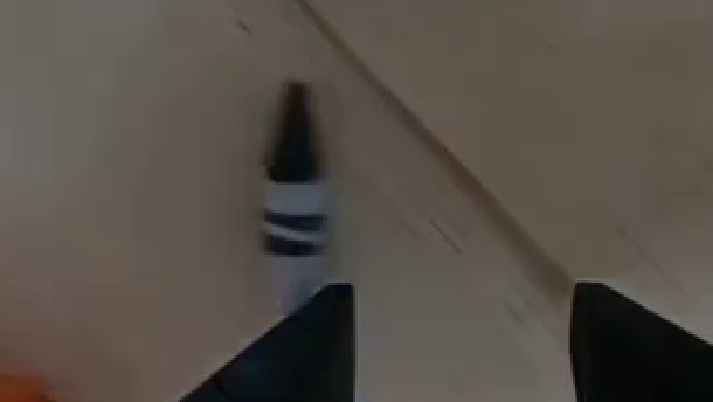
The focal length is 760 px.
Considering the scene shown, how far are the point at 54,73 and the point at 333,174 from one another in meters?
0.042

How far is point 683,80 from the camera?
0.099 meters

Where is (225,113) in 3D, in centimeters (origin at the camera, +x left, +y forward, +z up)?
(1.8, 10.7, 1.2)

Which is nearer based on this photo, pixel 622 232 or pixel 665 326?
pixel 665 326

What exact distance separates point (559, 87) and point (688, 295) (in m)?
0.037

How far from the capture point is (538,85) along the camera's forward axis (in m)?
0.101

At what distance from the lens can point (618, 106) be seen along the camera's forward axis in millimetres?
101

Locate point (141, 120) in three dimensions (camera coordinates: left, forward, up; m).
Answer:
(0.030, 0.109, 0.012)

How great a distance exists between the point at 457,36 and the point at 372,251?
33mm

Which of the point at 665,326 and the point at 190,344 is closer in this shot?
the point at 665,326

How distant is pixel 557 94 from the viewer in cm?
10.1

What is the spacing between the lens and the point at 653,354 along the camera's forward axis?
0.078 metres

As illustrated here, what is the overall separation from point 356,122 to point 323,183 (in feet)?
0.033

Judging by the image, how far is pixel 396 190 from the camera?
0.108 metres

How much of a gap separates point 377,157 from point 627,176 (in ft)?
0.115

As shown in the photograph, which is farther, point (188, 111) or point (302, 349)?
point (188, 111)

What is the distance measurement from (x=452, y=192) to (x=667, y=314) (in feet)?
0.121

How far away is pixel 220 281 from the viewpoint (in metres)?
0.116

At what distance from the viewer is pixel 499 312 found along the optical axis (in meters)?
0.113

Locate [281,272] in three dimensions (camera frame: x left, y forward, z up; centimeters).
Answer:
(1.1, 11.4, -1.1)

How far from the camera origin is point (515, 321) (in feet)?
0.371
